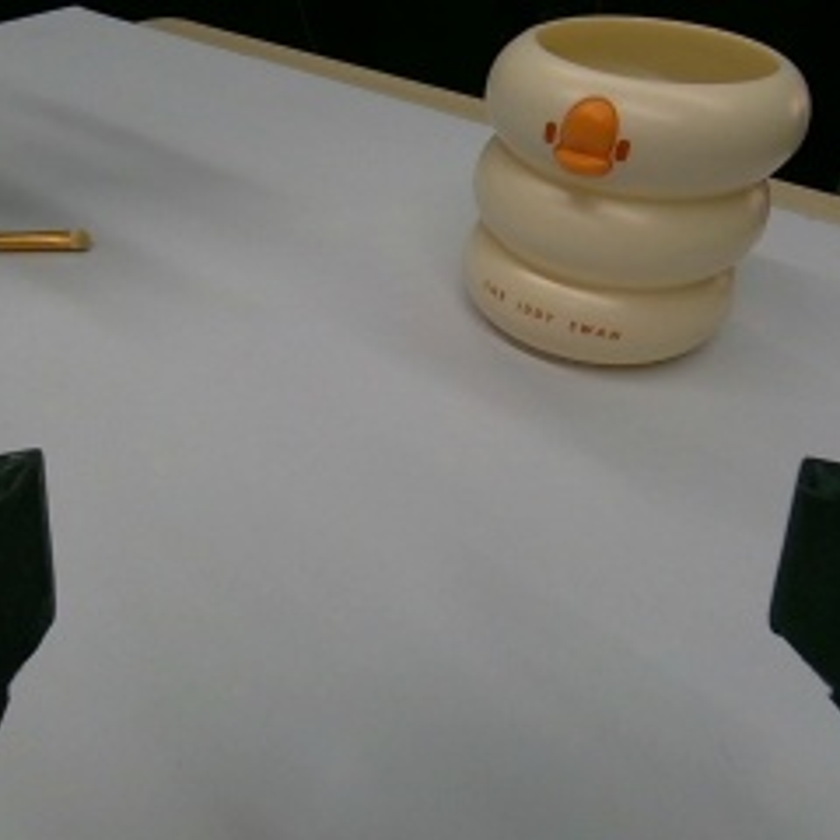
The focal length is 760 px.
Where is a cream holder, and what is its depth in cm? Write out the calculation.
Position in the image: (607, 239)
Edges: (477, 201), (749, 247)
Size in the image = sqrt((749 - 477)^2 + (247 - 201)^2) = 276 px
True size: about 9.1 cm
Depth = focal length * true size / size in the image = 760 * 9.1 / 276 = 25.1 cm
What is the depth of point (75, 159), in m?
0.415
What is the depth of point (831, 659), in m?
0.077
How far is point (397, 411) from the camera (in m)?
0.259
